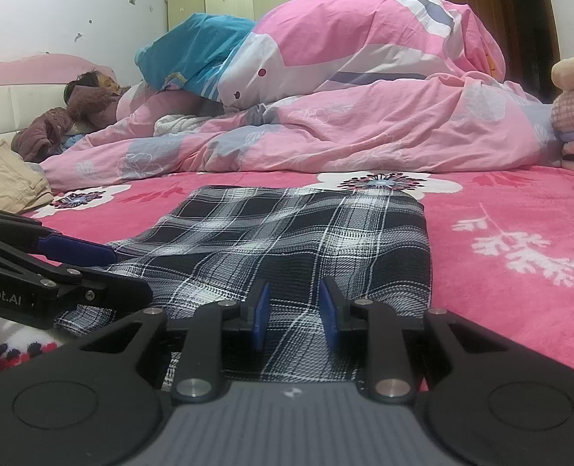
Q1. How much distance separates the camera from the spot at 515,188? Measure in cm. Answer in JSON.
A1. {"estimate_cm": 42.3}

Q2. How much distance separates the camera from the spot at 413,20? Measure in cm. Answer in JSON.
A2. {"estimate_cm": 70.4}

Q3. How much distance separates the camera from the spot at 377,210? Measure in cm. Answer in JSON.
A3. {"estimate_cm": 22.1}

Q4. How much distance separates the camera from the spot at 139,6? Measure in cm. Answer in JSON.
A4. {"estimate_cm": 198.5}

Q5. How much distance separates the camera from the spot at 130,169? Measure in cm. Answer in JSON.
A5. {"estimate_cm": 79.7}

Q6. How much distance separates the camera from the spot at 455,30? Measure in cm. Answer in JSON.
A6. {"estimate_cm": 70.8}

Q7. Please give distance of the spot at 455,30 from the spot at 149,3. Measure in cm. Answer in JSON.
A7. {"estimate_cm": 247.7}

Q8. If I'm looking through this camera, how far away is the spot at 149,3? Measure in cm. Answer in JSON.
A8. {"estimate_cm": 210.9}

